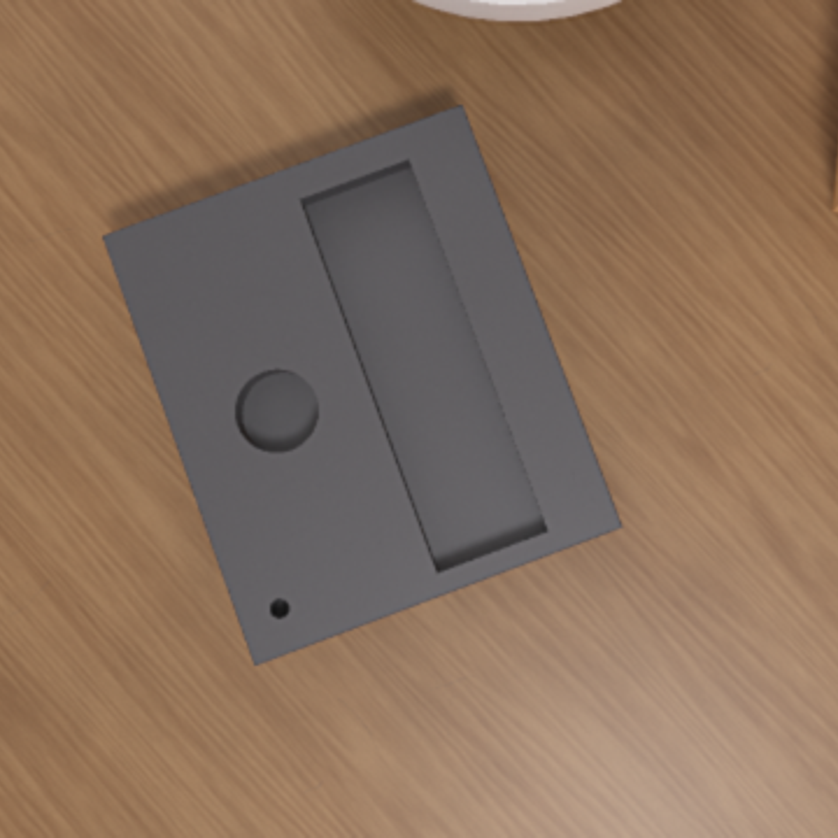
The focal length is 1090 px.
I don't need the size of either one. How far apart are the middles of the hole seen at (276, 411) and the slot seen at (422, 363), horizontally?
3.9 centimetres
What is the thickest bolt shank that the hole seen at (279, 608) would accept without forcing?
0.5 centimetres
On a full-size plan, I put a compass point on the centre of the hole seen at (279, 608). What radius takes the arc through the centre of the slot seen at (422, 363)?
7.1 centimetres
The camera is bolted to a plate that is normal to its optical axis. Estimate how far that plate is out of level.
6 deg
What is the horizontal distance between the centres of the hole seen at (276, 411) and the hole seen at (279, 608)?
4.9 centimetres
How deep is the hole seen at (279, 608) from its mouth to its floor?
0.8 centimetres
